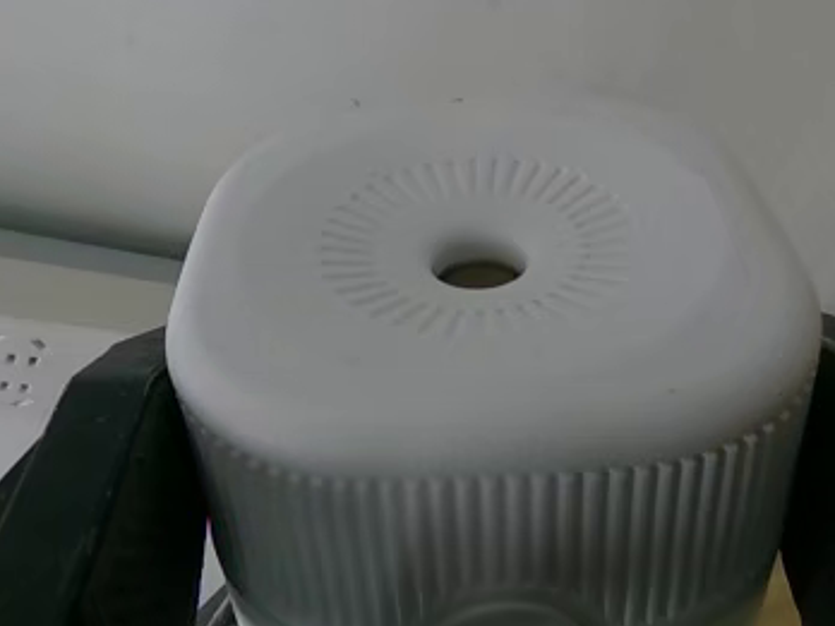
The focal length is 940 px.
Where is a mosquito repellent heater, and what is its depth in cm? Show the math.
Position in the image: (490, 348)
Opposite edges: (192, 432), (801, 419)
Span in the image = √((801 - 192)² + (432 - 419)²) = 609 px
Real span ≈ 4.8 cm
Depth = focal length × real span / span in the image = 940 × 4.8 / 609 = 7.4 cm
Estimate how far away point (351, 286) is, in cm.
8.1
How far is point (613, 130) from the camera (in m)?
0.098
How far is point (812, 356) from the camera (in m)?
0.073
